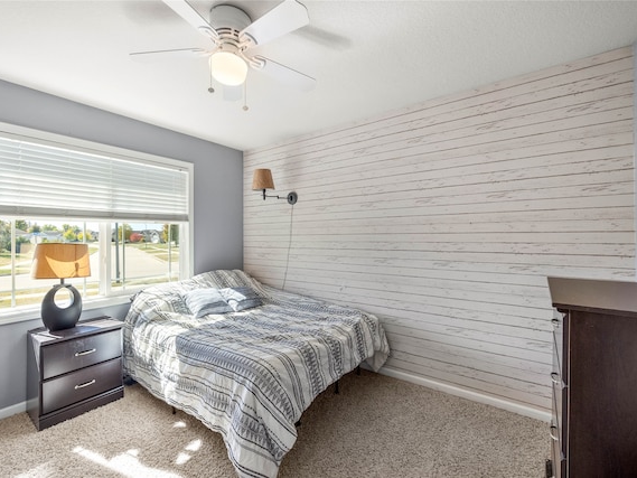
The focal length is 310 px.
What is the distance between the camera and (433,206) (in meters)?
2.62

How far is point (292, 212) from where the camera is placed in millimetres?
3556

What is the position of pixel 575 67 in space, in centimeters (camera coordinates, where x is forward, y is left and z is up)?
(204, -168, 112)

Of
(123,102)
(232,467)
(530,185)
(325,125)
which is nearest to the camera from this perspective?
(232,467)

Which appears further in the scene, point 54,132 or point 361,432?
point 54,132

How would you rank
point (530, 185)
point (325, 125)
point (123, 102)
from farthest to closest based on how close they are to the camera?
1. point (325, 125)
2. point (123, 102)
3. point (530, 185)

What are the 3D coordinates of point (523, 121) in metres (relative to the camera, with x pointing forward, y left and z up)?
(2.22, -1.46, 0.84)

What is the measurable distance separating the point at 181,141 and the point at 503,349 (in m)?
3.61

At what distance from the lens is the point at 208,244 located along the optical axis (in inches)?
143

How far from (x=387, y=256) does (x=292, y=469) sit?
1.78 meters

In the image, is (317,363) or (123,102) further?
(123,102)

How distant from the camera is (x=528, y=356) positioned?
2229 millimetres

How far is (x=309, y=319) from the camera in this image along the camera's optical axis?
268 centimetres

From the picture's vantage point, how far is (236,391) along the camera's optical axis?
5.70 ft

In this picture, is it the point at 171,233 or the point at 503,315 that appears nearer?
the point at 503,315

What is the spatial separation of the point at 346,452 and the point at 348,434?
171mm

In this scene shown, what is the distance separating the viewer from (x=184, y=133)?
340cm

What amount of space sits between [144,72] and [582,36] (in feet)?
9.00

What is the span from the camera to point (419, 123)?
268cm

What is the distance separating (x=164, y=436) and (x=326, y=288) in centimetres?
184

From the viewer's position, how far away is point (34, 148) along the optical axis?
2400mm

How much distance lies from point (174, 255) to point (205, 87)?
1847mm

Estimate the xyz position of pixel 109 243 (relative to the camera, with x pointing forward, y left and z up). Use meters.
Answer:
(2.88, 1.96, -0.04)
